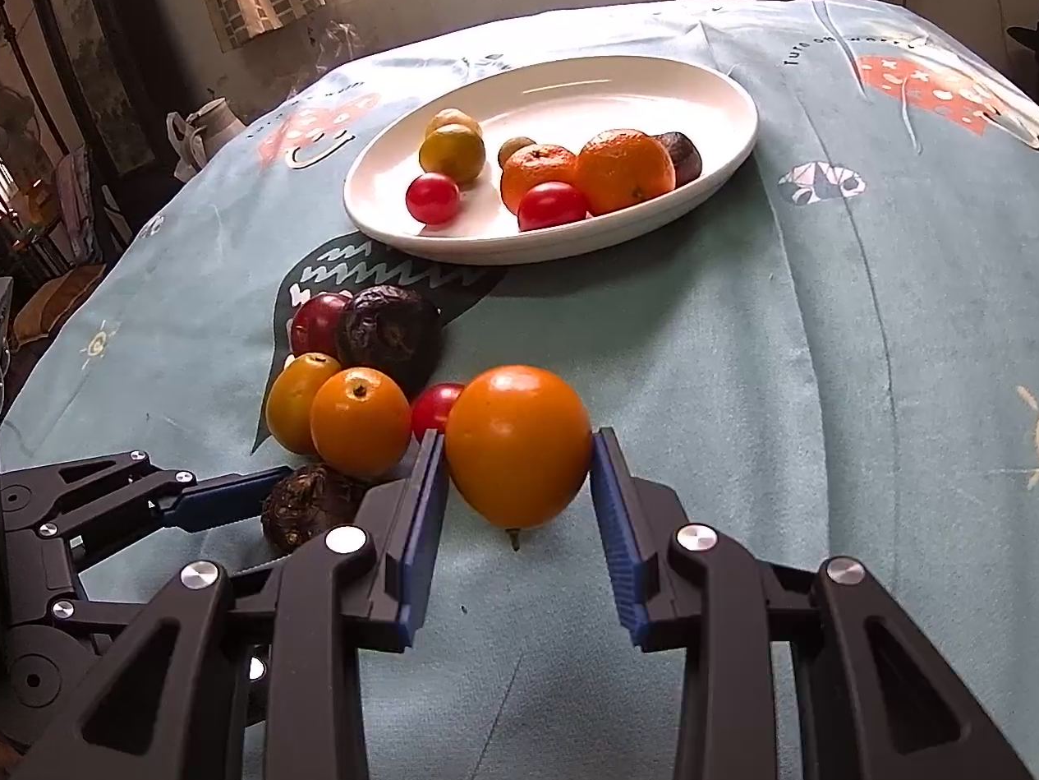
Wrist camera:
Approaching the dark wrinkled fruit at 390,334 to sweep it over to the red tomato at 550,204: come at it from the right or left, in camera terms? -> Left.
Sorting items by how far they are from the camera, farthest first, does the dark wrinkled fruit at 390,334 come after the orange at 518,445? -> No.
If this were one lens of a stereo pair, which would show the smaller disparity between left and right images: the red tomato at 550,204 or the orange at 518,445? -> The red tomato.
